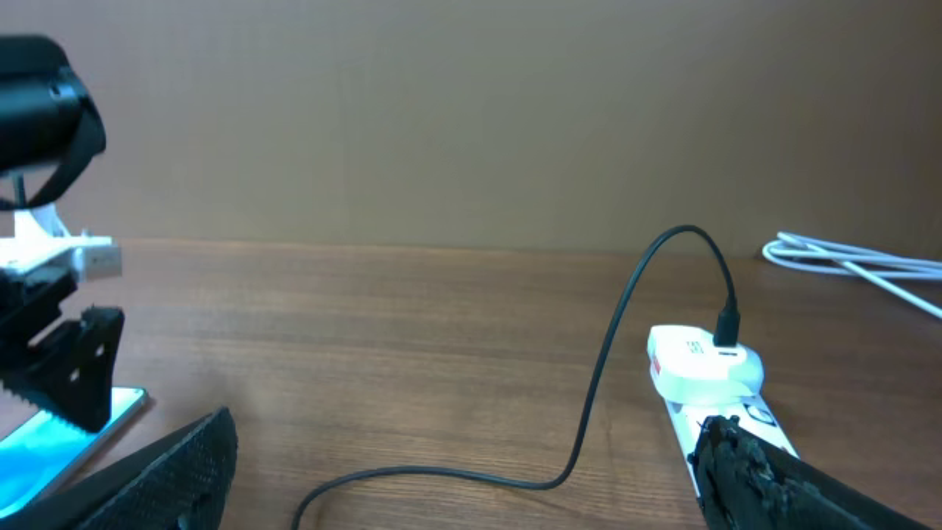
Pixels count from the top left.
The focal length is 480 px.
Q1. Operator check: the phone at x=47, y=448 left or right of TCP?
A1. left

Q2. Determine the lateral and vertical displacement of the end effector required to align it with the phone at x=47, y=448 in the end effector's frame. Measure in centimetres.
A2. left 29 / down 18

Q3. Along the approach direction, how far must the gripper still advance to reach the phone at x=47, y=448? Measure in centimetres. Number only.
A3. 17

